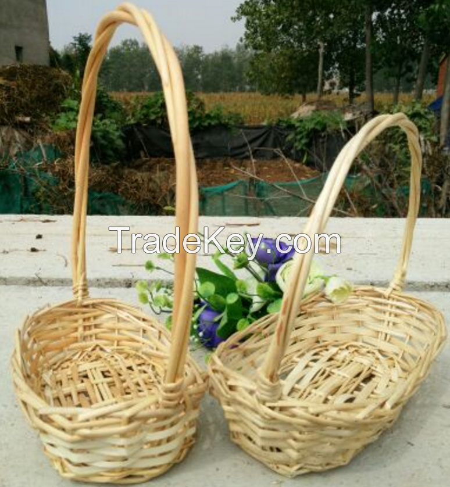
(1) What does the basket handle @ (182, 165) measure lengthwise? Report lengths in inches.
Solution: 10.6 inches
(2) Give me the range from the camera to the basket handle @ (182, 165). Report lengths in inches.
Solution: 22.9 inches
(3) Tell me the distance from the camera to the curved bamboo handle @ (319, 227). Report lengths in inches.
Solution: 23.5 inches
